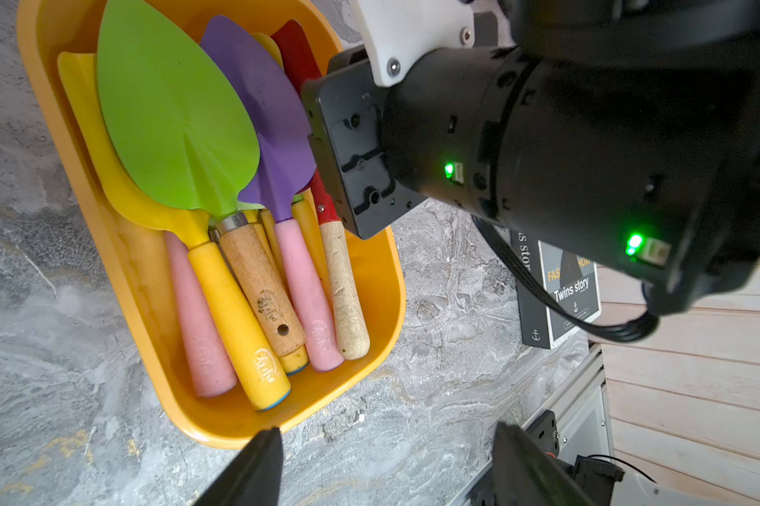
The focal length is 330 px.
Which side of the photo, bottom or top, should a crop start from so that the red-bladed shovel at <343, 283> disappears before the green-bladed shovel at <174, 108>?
Bottom.
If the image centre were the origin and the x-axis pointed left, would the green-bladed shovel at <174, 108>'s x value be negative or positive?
Positive.
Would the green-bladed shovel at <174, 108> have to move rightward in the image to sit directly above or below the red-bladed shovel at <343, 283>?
Yes.
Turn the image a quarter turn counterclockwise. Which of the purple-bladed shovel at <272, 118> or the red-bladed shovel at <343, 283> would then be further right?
The red-bladed shovel.
